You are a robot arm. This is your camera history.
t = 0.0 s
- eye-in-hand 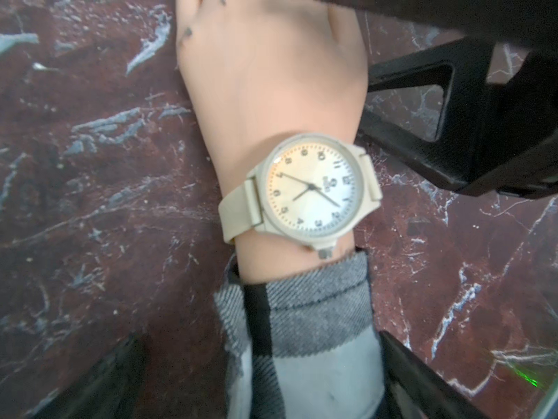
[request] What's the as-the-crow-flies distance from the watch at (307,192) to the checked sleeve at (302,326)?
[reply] They're about 4.0 cm apart.
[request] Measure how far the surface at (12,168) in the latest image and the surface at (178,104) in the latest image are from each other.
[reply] Looks like 7.2 cm.
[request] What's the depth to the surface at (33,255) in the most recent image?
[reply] Somewhere near 8.4 cm.
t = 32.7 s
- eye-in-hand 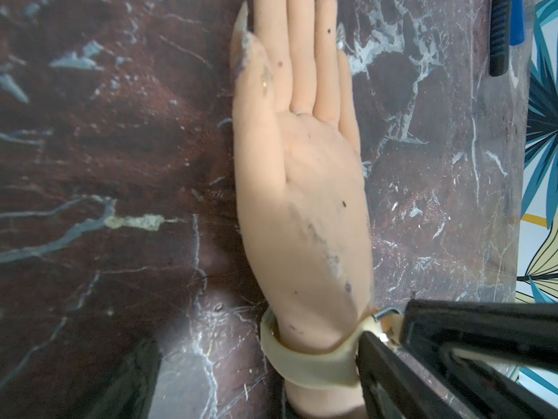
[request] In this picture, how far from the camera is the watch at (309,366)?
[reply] Somewhere near 9.8 cm.
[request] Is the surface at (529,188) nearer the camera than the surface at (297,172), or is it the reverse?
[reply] The closer one is the surface at (297,172).
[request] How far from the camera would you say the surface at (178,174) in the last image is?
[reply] Depth: 9.6 cm.
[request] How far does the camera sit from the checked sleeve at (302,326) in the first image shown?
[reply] It's roughly 7.5 cm from the lens.
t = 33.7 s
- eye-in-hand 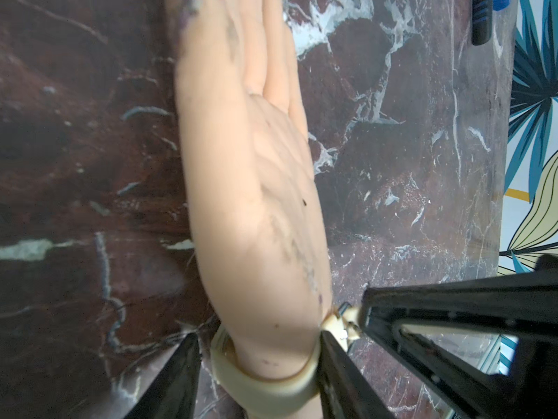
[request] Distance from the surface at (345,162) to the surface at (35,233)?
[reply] Around 16.4 cm, point to point.
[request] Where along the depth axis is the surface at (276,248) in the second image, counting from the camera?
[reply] It's about 8.4 cm away.
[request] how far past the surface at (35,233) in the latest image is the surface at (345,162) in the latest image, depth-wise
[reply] That's about 10.3 cm.
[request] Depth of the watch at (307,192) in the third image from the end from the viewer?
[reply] About 7.7 cm from the camera.
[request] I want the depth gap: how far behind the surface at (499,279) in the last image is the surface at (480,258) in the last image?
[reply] 32.3 cm farther.
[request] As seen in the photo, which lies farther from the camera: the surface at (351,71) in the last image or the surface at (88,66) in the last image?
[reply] The surface at (351,71) in the last image sits farther back.
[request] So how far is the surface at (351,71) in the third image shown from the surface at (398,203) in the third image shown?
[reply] Roughly 11.7 cm in a straight line.
